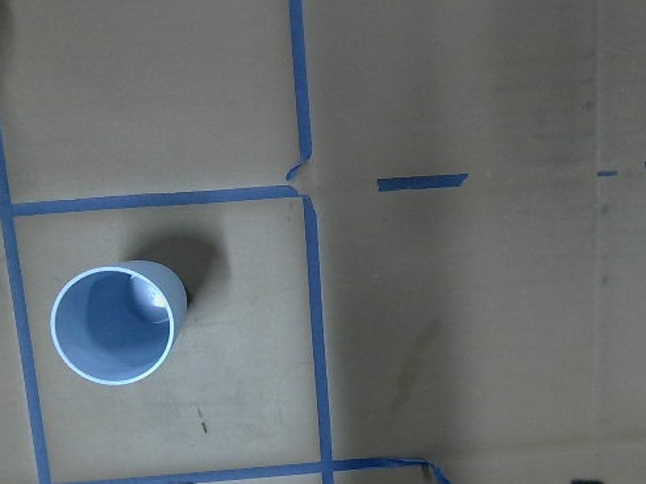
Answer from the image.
**Estimate the distance between the camera and pixel 557,197.**
19.7 inches.

**What is the true 3D distance from pixel 426,321 to pixel 425,332?**
0.4 inches.

**Give the depth of pixel 425,332 relative to the camera.**
20.1 inches.

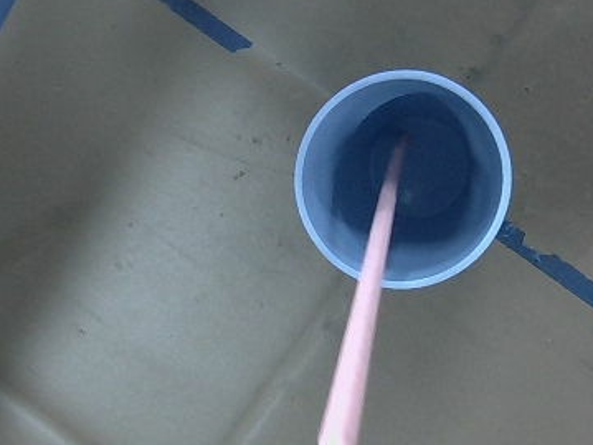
**Estimate the distance between the camera and pixel 560,101.**
14.3 inches.

**What is the true 3D distance from pixel 499,172 to pixel 63,401?**
11.5 inches.

**Give the depth of pixel 271,2 relative to the camera.**
15.5 inches.

